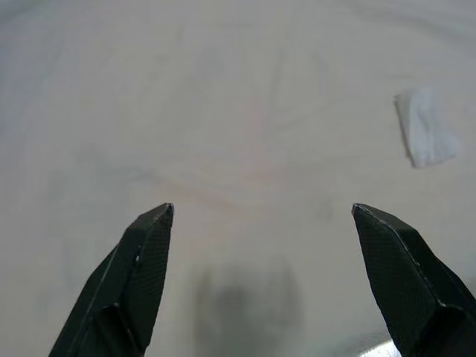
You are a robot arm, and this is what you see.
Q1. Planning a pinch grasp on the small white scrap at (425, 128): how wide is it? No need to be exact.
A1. My estimate is 2 inches.

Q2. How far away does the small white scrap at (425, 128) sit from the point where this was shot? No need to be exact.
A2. Depth: 13 inches.

